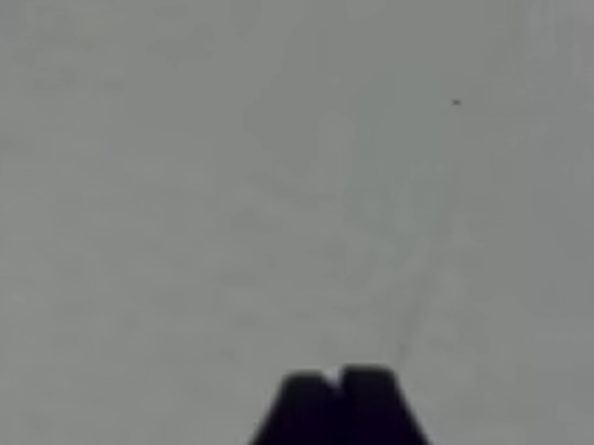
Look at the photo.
Relative to the camera, the spot at (190, 23) sits at a depth of 16 in.
Relative to the camera, the spot at (389, 260) sits at a depth of 13 in.
Relative to the camera, the spot at (184, 243) sits at a depth of 13 in.
Relative to the camera, the spot at (533, 85) sits at a depth of 16 in.
Relative to the camera, the spot at (519, 26) sits at a depth of 17 in.
Relative to the camera, the spot at (499, 63) sits at a depth of 16 in.
The spot at (325, 7) has a depth from the camera of 17 in.
